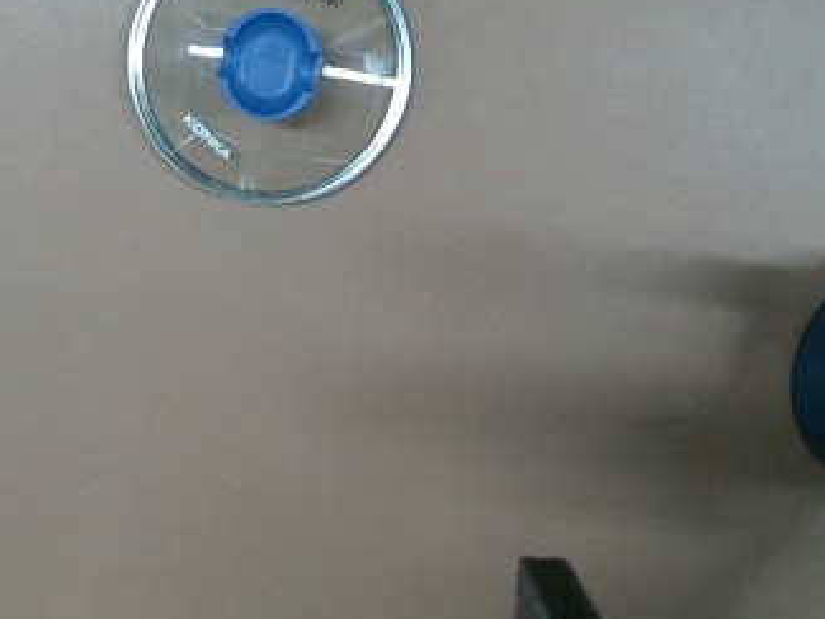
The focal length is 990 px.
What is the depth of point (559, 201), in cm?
62.3
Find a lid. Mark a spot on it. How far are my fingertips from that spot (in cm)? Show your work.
Where the fingertips would meet: at (228, 613), depth: about 16.4 cm
Lid: at (267, 39), depth: about 54.9 cm
Ahead = object depth - fingertip depth = 54.9 - 16.4 = 38.5 cm
Right of the fingertips: about -0.2 cm
Down from the fingertips: about -17.5 cm
Total distance = sqrt(ahead^2 + right^2 + down^2) = sqrt(38.5^2 + (-0.2)^2 + (-17.5)^2) = 42.3 cm
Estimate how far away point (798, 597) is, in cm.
66.6
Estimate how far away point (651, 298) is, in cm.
63.4
